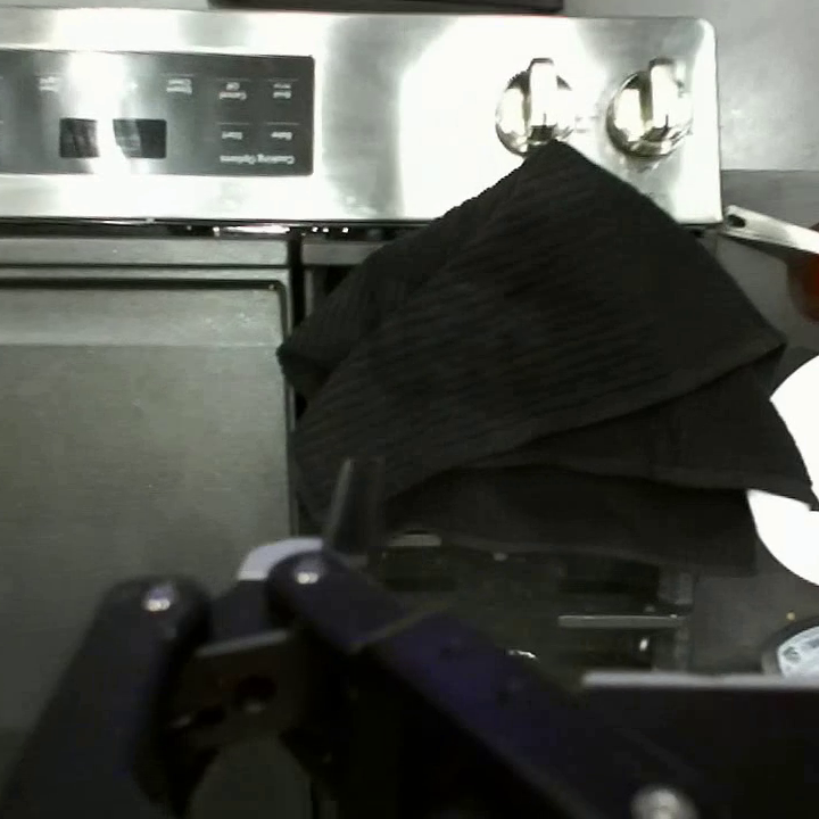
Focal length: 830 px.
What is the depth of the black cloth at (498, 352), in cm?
47.9
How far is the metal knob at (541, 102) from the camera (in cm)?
53.3
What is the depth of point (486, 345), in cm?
46.6
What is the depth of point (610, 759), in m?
0.073
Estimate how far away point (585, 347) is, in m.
0.459
